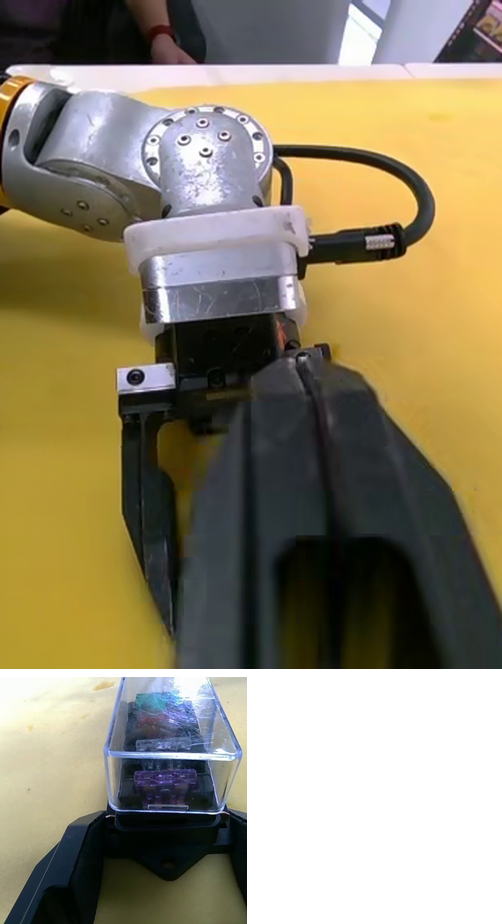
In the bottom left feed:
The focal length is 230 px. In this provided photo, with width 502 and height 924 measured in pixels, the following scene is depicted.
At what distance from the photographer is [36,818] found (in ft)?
0.375

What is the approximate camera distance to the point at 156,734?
0.263ft

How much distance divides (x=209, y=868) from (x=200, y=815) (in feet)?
0.086

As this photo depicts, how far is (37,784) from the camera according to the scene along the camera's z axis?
131 mm

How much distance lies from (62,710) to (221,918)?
0.605ft

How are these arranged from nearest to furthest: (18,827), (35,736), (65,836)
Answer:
(65,836), (18,827), (35,736)

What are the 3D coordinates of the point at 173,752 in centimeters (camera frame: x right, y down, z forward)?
(1.6, -1.5, 7.1)

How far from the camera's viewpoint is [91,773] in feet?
0.433

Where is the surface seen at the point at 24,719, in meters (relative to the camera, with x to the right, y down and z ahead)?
(-0.080, -0.066, 0.190)

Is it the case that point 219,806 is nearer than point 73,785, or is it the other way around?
point 219,806

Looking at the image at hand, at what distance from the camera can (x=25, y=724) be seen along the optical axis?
0.184 m

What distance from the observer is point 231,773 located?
2.65 inches

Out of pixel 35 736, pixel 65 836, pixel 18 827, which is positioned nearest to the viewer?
pixel 65 836

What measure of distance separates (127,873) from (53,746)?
0.104 metres

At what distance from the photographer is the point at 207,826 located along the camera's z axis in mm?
77

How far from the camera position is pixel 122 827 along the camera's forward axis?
0.265 ft

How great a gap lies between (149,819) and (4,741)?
14.0 cm

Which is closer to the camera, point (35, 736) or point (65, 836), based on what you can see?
point (65, 836)

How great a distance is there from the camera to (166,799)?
2.93 inches

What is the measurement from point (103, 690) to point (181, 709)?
14.2 centimetres

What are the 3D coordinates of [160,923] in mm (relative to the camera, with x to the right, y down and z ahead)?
(13, 43, 79)
